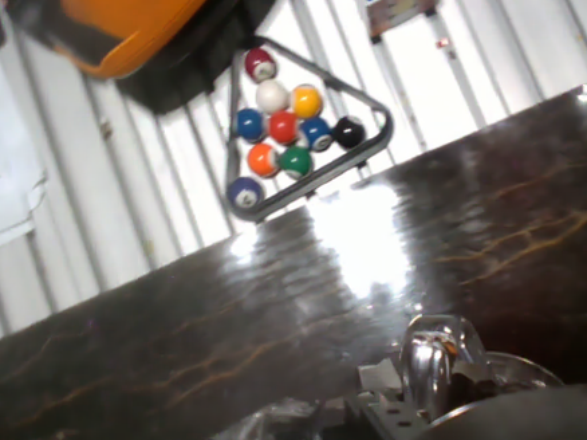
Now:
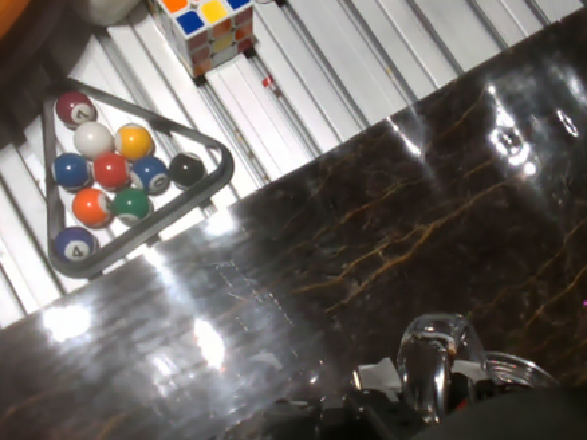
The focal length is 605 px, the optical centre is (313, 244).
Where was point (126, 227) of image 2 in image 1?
[290, 180]
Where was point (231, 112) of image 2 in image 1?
[399, 74]
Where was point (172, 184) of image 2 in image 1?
[334, 144]
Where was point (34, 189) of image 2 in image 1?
[218, 135]
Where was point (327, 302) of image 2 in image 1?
[464, 275]
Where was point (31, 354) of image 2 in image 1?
[203, 281]
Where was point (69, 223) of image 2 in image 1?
[242, 172]
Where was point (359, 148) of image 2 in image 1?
[527, 123]
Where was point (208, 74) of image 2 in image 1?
[385, 34]
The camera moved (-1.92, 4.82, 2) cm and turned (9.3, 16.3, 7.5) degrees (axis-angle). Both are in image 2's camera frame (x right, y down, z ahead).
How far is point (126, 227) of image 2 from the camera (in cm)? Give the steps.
Match in image 1: (290, 180)
Lens distortion: small
Corrected for the turn = (290, 180) rotated by (-9.3, -16.3, -7.5) degrees = (109, 294)
Disparity in y = 294 - 227 = 67 px
Pixels from centre = 294 - 244 = 50 px
Depth = (focal length * move down - pixels from centre * move ahead) / disparity = (605 * 4.82 - 50 * 2) / 67 = (2916.1 - 100) / 67 = 2816.1 / 67 = 42.0 cm
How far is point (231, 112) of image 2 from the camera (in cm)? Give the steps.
Match in image 1: (399, 74)
Lens distortion: small
Corrected for the turn = (399, 74) rotated by (-9.3, -16.3, -7.5) degrees = (210, 178)
Disparity in y = 178 - 112 = 66 px
Pixels from centre = 178 - 244 = -66 px
Depth = (focal length * move down - pixels from centre * move ahead) / disparity = (605 * 4.82 - (-66) * 2) / 66 = (2916.1 - (-132)) / 66 = 3048.1 / 66 = 46.2 cm
